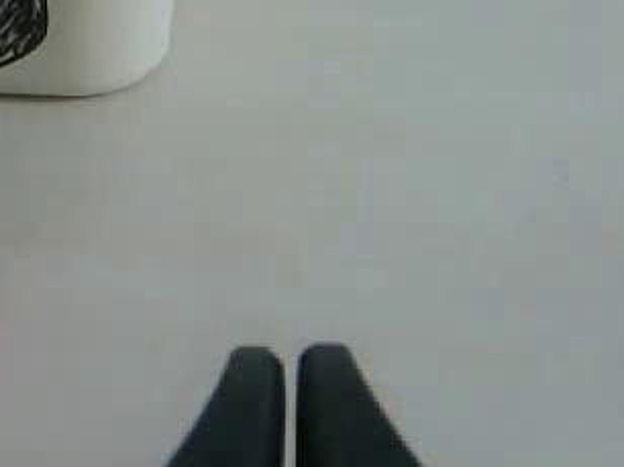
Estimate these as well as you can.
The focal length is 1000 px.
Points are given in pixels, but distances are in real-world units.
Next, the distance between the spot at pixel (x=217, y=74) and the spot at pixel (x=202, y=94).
2.1 cm
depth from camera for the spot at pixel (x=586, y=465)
33.9 cm
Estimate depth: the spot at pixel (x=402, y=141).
46.9 cm
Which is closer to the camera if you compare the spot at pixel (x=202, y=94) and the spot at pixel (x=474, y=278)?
The spot at pixel (x=474, y=278)
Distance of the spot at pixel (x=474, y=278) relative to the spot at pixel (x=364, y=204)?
6.0 cm
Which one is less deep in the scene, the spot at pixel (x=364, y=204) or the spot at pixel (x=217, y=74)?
The spot at pixel (x=364, y=204)
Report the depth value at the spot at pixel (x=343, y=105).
48.9 cm
